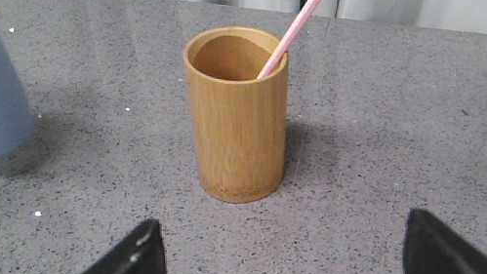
Shifting the bamboo cylinder located at (237,110) which way, left or right in the camera view, would widen the horizontal gap between it and the blue cup?
(1) right (2) left
1
Looking at a transparency of this image from the side where it reads correctly, is the blue cup to the right or left?
(1) right (2) left
2
